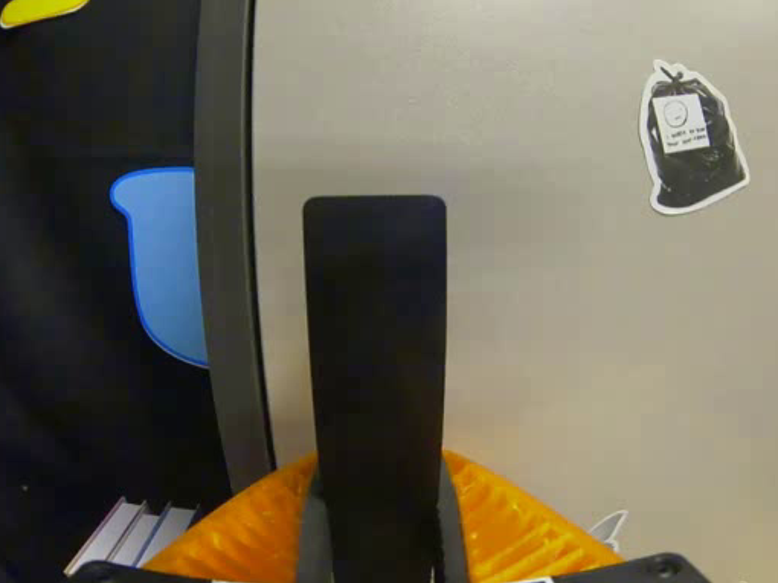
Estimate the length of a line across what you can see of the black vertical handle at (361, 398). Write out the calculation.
Actual size ~ 2.7 cm
Edge pixels: (313, 398), (443, 398)
Apparent size = 443 - 313 = 130 px
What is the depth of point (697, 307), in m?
0.134
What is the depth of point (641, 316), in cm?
13.4
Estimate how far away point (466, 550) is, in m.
0.083
